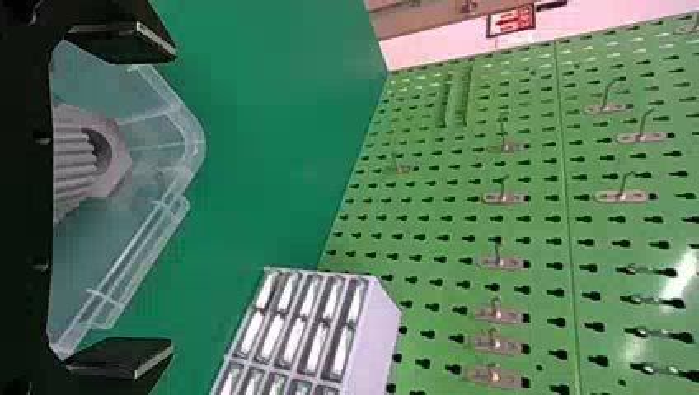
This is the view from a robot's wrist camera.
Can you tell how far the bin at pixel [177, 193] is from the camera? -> 34.9 centimetres
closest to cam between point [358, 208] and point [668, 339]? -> point [668, 339]
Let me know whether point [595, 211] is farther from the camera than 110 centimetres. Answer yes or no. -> no
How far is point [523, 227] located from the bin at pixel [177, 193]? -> 60.2 centimetres
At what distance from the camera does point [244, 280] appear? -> 61.5 centimetres
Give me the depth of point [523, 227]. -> 67.9 centimetres
